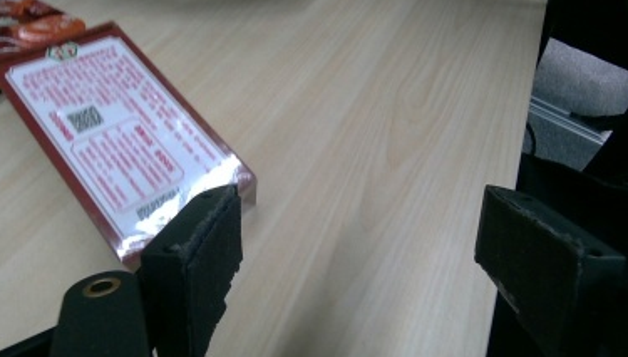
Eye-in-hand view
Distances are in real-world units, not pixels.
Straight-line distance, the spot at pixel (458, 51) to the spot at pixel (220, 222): 24.4 cm.
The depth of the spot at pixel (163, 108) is 16.5 cm.
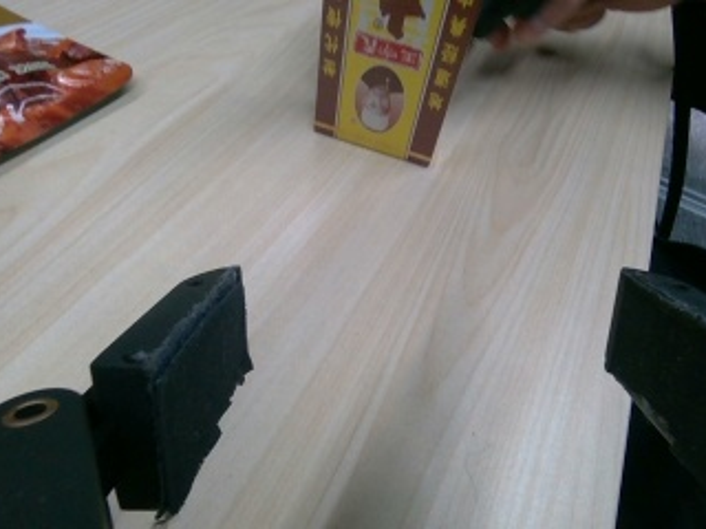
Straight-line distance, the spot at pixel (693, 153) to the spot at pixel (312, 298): 160.3 cm.
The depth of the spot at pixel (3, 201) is 19.0 cm.
